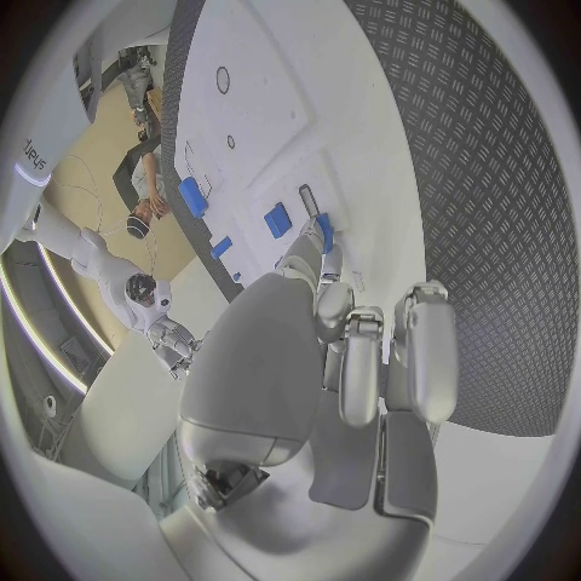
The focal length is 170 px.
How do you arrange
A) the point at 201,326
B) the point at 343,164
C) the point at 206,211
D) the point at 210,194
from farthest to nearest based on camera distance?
the point at 201,326
the point at 206,211
the point at 210,194
the point at 343,164

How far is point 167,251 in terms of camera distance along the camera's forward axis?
112.8cm

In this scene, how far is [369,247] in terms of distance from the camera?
0.119m

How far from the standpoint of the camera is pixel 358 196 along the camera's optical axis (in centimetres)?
10.2

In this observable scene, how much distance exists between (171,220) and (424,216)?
5.149 feet

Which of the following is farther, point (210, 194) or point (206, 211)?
point (206, 211)

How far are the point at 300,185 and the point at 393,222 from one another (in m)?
0.073

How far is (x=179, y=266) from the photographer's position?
4.080 feet

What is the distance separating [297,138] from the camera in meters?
0.100

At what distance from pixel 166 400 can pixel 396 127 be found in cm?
185.9

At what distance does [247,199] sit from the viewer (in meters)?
0.184

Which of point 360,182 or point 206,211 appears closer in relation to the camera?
point 360,182

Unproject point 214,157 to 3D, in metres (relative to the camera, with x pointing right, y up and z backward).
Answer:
(-0.104, 0.141, -0.174)

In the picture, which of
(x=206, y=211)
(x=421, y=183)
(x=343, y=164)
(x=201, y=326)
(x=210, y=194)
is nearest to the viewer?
(x=421, y=183)

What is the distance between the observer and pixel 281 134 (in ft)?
0.331

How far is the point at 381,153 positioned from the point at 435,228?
0.052 metres

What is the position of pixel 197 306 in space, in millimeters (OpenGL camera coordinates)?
(-870, -109, -1341)

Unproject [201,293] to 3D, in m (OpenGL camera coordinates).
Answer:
(-0.843, -0.012, -1.364)

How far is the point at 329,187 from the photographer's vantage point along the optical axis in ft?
0.348

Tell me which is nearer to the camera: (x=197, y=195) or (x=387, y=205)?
(x=387, y=205)

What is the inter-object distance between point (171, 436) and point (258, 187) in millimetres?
2120

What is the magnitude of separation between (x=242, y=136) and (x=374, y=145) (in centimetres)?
11.4

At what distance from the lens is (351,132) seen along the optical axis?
0.079 m
